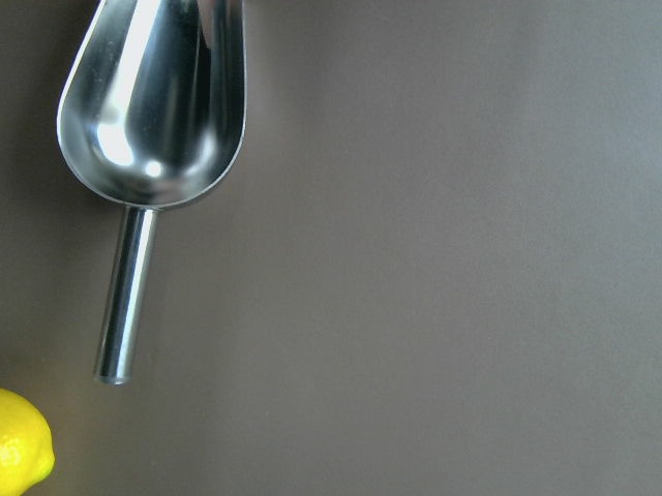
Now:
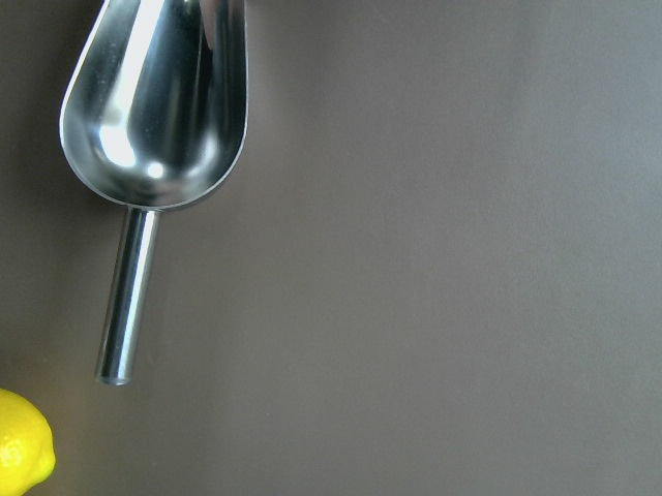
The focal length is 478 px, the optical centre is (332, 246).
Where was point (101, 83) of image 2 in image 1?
[99, 81]
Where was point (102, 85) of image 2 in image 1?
[100, 83]
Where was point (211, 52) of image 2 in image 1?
[209, 50]
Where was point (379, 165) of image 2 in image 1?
[378, 163]
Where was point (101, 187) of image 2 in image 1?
[99, 186]
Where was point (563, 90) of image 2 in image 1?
[562, 87]
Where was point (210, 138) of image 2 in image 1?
[208, 137]
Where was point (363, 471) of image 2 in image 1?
[363, 470]
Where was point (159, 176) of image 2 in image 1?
[157, 174]
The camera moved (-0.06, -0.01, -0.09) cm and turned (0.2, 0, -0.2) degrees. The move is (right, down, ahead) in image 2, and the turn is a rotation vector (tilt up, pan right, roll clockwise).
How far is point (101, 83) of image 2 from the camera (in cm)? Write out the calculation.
Same point in image 1: (99, 81)
Lens distortion: small
Without the rotation = (99, 81) rotated by (-0.2, 0, 0.2) degrees = (100, 82)
Disparity in x = 100 - 101 = -1 px, too small to triangulate
Depth by eye: about 26.6 cm
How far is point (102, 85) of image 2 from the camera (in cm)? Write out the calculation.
Same point in image 1: (100, 83)
Lens distortion: small
Without the rotation = (100, 83) rotated by (-0.2, 0, 0.2) degrees = (101, 84)
Disparity in x = 101 - 102 = -1 px, too small to triangulate
Depth by eye: about 26.6 cm
